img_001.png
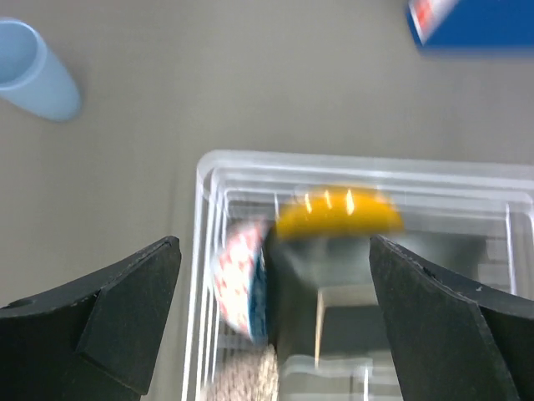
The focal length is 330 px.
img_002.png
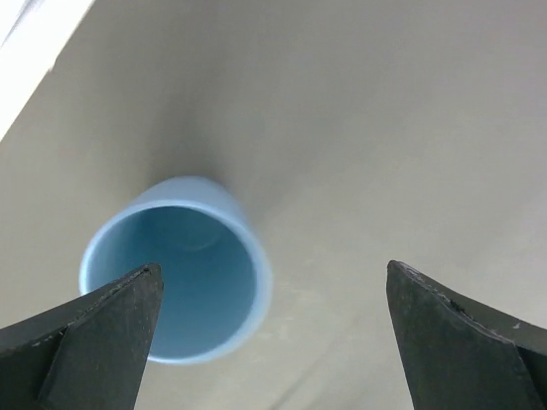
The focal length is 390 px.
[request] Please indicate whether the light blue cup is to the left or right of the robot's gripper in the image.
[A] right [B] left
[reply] [B] left
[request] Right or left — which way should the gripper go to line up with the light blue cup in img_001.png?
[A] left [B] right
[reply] [A] left
